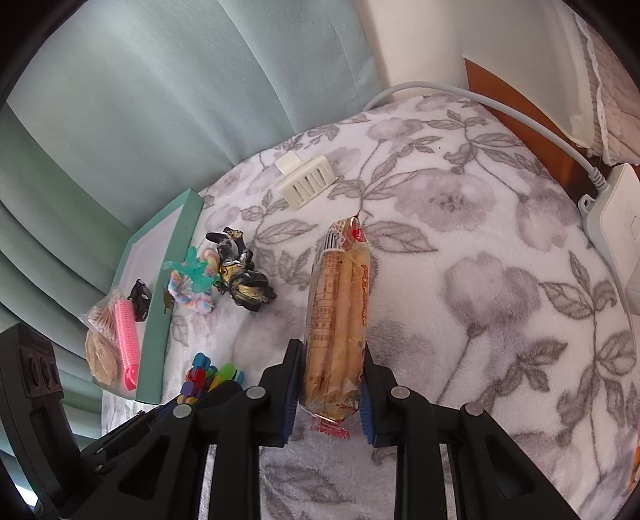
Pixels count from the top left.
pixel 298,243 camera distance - 197mm.
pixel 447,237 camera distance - 143mm.
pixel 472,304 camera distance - 119mm.
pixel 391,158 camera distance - 196mm.
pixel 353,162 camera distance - 215mm.
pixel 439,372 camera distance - 112mm.
